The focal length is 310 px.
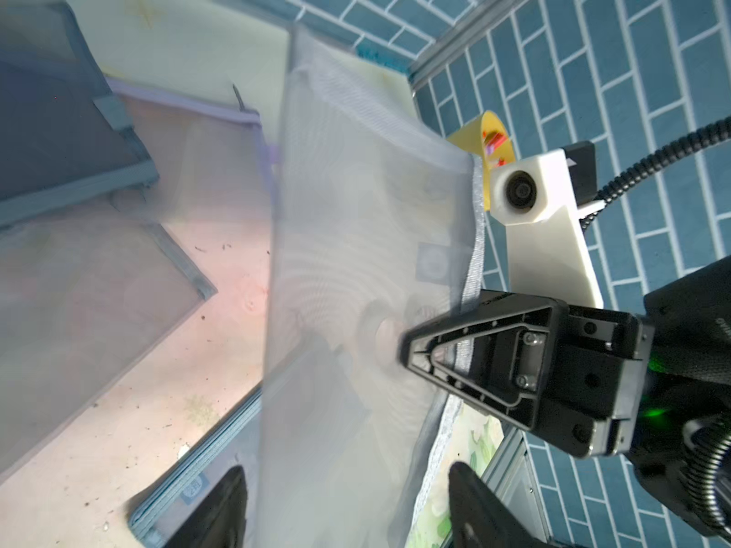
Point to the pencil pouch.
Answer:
(361, 285)

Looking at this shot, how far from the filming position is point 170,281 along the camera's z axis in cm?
24.9

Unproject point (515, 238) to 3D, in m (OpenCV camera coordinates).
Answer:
(0.078, -0.017, 0.165)

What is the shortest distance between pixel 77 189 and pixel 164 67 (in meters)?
0.15

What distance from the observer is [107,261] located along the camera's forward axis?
0.22 metres

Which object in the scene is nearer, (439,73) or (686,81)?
(686,81)

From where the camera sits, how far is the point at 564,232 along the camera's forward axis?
15.1 centimetres

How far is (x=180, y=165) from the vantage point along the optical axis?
0.27 m

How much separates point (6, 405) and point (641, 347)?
34.8 cm

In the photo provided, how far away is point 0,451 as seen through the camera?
169mm

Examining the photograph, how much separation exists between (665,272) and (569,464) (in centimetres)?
40.4

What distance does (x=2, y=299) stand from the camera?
180 mm

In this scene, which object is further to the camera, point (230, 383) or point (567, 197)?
point (230, 383)

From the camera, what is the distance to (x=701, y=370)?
152 mm

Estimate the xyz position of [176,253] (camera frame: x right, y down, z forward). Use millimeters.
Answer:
(-163, -16, 255)

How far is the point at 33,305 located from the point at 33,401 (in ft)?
0.19

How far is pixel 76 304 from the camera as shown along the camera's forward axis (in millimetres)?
204

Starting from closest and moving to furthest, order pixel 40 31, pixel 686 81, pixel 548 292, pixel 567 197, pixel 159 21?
pixel 567 197 < pixel 548 292 < pixel 40 31 < pixel 159 21 < pixel 686 81
